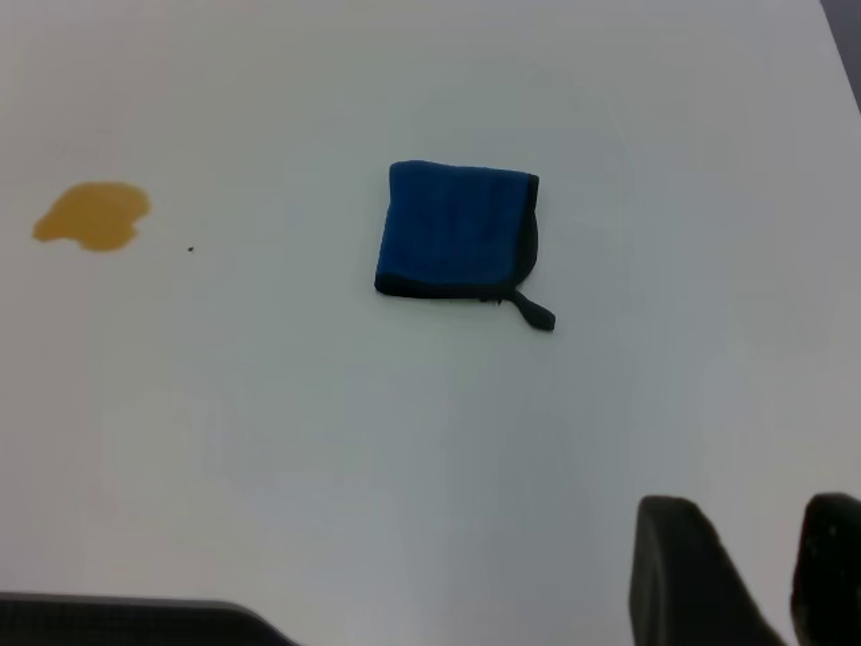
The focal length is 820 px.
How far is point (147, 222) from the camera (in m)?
0.596
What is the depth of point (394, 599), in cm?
45.7
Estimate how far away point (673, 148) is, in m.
0.638
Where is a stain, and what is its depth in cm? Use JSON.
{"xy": [92, 216], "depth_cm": 59.9}
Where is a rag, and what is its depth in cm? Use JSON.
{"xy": [455, 228], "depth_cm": 57.4}
